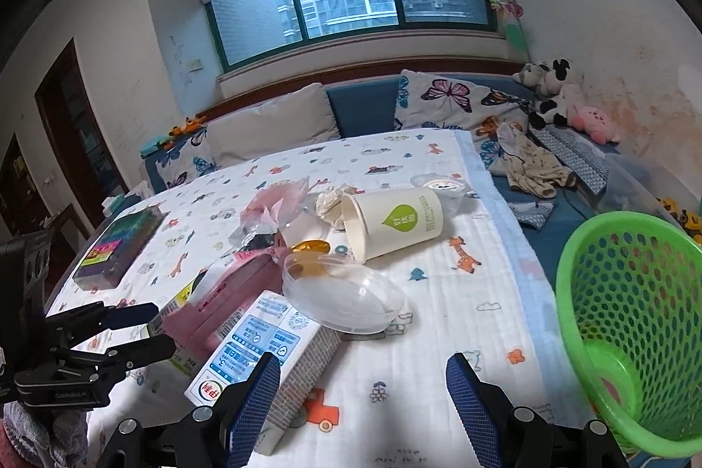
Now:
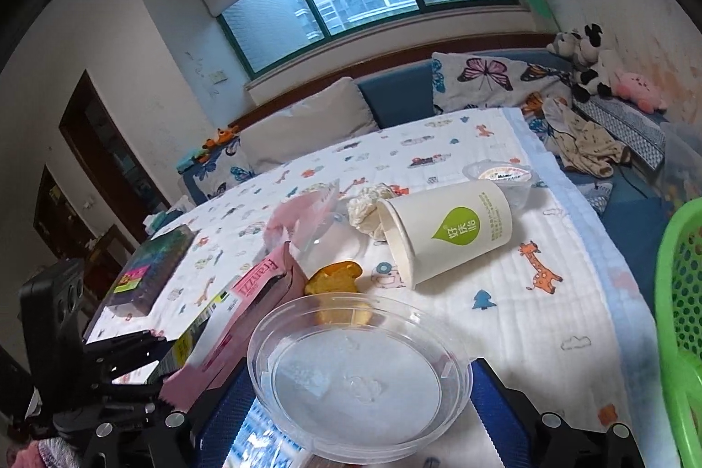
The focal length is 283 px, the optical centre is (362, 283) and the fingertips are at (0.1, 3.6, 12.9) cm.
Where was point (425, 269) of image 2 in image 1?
[375, 247]
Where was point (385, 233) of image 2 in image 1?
[344, 222]
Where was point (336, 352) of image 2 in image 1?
[312, 294]
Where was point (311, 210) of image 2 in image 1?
[291, 194]
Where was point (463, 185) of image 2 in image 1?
[409, 190]
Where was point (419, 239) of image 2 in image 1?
[372, 223]
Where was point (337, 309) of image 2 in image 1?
[318, 264]
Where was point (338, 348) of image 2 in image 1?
[314, 291]
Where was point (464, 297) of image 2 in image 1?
[403, 271]
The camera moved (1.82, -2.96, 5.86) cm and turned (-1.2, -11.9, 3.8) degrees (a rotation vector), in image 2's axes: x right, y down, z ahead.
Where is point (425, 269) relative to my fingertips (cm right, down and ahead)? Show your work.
In image 1: (375, 247)
Lens distortion: small
With the camera's turn undone = (375, 247) rotated by (1.2, 11.9, -3.8) degrees = (433, 237)
Parallax in y = 237 - 269 = -32 px
Pixels from centre = 237 - 283 = -46 px
Depth = (focal length * move down - pixels from centre * move ahead) / parallax = (283 * (-2.96) - (-46) * 5.86) / (-32) = (-837.68 - (-269.56)) / (-32) = -568.12 / (-32) = 17.8 cm
Right of the camera = (x - centre x) * depth / focal length = (425 - 362) * 17.8 / 283 = 4.0 cm
Down from the camera = (y - centre y) * depth / focal length = (269 - 283) * 17.8 / 283 = -0.9 cm
Offset = (right, down, depth) - fingertips = (4.0, -0.9, 17.8) - (0.1, 3.6, 12.9) = (3.9, -4.5, 4.9) cm
Between the fingers? no
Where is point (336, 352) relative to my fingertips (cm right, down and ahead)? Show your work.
In image 1: (312, 294)
Lens distortion: small
With the camera's turn undone = (312, 294) rotated by (1.2, 11.9, -3.8) degrees = (372, 289)
Parallax in y = 289 - 352 = -63 px
Pixels from centre = 289 - 283 = 6 px
Depth = (focal length * move down - pixels from centre * move ahead) / parallax = (283 * (-2.96) - 6 * 5.86) / (-63) = (-837.68 - 35.16) / (-63) = -872.84 / (-63) = 13.9 cm
Right of the camera = (x - centre x) * depth / focal length = (336 - 362) * 13.9 / 283 = -1.3 cm
Down from the camera = (y - centre y) * depth / focal length = (352 - 283) * 13.9 / 283 = 3.4 cm
Offset = (right, down, depth) - fingertips = (-1.3, 3.4, 13.9) - (0.1, 3.6, 12.9) = (-1.4, -0.2, 1.0) cm
Between the fingers? maybe
